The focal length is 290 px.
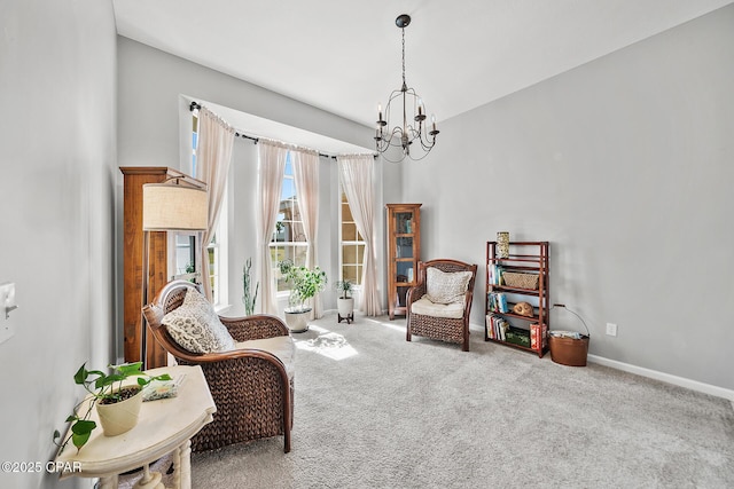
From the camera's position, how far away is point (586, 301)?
304cm

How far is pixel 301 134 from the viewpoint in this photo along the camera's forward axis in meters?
3.92

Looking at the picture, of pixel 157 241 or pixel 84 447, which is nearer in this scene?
pixel 84 447

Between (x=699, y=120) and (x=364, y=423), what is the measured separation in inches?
141

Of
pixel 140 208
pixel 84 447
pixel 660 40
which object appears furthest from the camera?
pixel 660 40

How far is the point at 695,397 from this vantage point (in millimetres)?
2312

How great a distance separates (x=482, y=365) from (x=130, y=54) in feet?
14.2

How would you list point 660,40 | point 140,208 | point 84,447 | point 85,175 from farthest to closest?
point 660,40 → point 140,208 → point 85,175 → point 84,447

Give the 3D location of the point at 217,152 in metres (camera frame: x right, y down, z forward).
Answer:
(-1.69, -1.04, 3.32)

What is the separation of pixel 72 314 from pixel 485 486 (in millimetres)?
2046

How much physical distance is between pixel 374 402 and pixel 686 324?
8.91 feet

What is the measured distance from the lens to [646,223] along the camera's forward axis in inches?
105

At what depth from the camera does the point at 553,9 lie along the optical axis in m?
2.27

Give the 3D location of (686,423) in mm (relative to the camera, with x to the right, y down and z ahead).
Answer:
(2173, 1217, 1996)

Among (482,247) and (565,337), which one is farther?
(482,247)

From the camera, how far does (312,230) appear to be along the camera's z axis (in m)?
4.50

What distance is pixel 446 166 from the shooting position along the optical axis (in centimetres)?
436

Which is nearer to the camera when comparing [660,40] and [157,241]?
[157,241]

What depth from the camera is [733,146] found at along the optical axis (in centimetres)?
228

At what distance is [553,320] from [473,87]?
283 centimetres

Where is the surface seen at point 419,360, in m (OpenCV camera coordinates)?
(0.54, 1.20, 3.04)

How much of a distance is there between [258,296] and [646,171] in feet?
14.4

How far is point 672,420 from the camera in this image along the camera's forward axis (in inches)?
79.7
